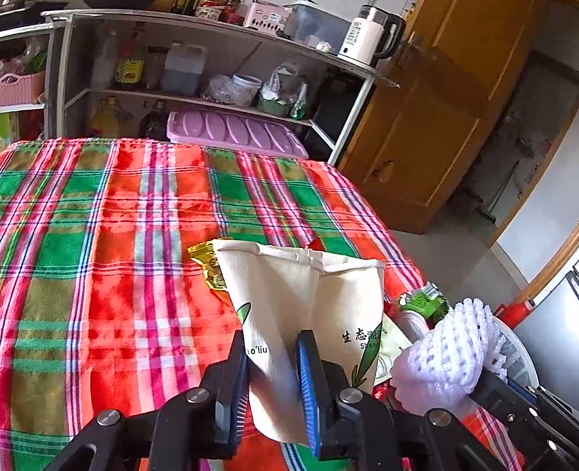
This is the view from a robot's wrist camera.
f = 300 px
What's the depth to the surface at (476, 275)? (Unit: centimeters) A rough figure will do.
roughly 174 centimeters
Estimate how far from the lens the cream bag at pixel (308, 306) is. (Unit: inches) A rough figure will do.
roughly 5 inches
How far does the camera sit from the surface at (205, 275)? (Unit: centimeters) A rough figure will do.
roughly 23 centimeters
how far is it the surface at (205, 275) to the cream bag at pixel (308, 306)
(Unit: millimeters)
roughly 133 millimeters
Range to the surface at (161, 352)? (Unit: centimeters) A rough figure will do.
roughly 18 centimeters
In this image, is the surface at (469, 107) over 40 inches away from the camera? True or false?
true
